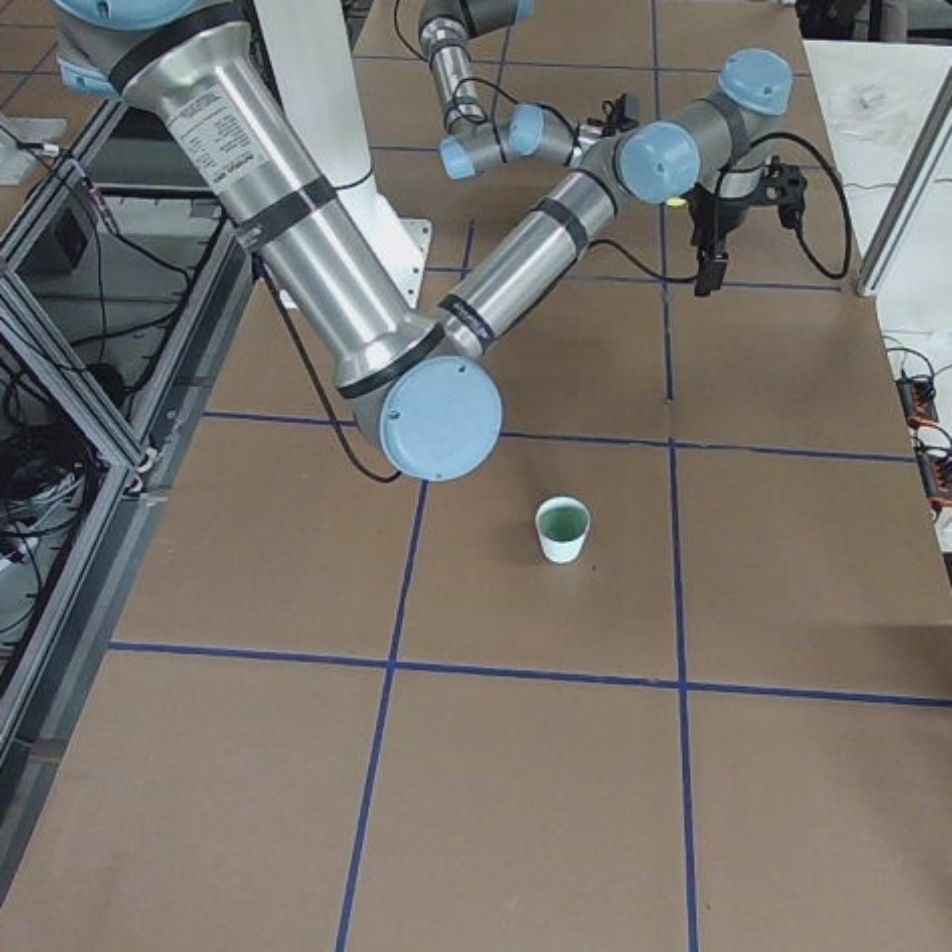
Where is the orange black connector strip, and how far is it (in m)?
(918, 397), 1.377 m
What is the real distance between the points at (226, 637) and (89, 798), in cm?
24.3
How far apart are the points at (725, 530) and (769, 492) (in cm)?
10.7
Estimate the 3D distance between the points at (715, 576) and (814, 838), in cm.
35.5
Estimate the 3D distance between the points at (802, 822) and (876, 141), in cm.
171.6
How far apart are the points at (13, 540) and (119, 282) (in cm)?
101.4
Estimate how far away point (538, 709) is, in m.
0.987
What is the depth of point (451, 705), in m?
0.992
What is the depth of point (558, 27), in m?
2.064
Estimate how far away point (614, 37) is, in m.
2.042
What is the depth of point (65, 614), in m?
1.866
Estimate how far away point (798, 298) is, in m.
1.445
